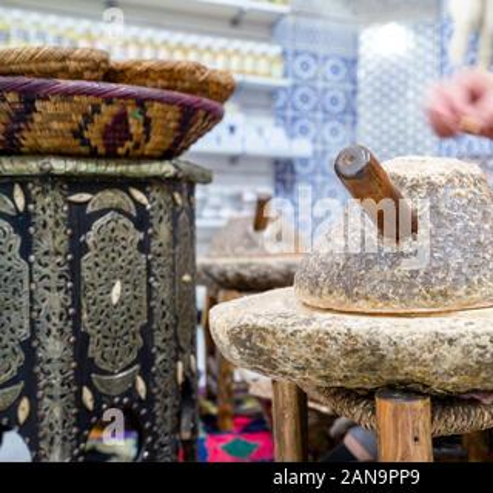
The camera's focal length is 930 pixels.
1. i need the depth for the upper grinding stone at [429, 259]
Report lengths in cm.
approx. 84.0 cm
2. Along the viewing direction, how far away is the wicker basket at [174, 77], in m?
approx. 1.238 m
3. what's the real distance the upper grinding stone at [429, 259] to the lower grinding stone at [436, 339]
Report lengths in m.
approx. 0.106 m
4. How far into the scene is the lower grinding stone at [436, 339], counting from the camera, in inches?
approx. 29.8 in
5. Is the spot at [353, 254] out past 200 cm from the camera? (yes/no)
no
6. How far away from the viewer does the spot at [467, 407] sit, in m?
approx. 0.809 m
